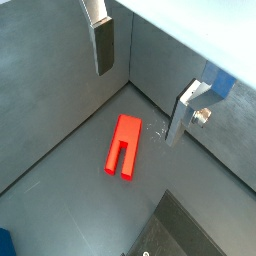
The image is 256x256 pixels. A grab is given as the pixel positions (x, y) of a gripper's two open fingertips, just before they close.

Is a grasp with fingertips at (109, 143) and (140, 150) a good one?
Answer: Yes

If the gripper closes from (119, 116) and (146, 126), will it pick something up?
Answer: No

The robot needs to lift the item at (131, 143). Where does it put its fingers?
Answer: [[108, 142], [141, 151]]

